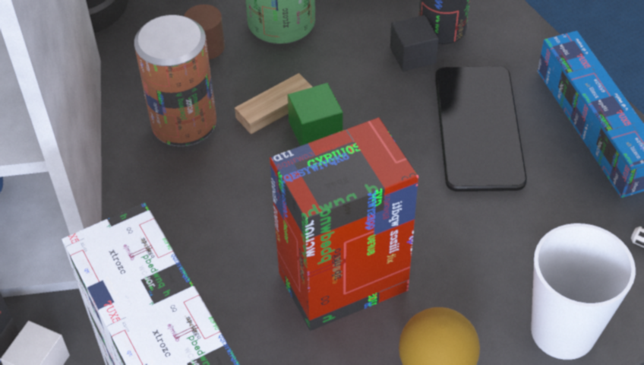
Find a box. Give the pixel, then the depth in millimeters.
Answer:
[344,221], 843 millimeters

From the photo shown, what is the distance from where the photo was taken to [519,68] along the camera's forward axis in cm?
114.1

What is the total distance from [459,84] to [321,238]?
33.8 centimetres

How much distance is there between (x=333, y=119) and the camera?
1.05m

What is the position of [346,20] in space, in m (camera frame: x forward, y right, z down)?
(1.189, 0.027, -0.177)

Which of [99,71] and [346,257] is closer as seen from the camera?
[346,257]

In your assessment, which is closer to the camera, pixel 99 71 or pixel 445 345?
pixel 445 345

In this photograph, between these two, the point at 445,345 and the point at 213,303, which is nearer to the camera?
the point at 445,345

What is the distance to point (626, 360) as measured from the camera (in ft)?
3.04

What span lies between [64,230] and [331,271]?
0.27 m

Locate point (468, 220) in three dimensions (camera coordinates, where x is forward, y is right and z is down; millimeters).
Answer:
(1019, 137, 36)

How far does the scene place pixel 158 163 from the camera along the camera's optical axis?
3.502 feet

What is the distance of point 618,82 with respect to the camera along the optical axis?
7.050ft

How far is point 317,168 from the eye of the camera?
0.85 m

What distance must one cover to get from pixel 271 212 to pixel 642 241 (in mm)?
343

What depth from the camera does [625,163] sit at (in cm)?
100.5

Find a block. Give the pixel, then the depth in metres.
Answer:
(269, 104), 1.093 metres

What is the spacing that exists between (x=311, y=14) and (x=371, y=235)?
363 millimetres

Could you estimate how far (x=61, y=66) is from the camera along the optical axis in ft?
2.92
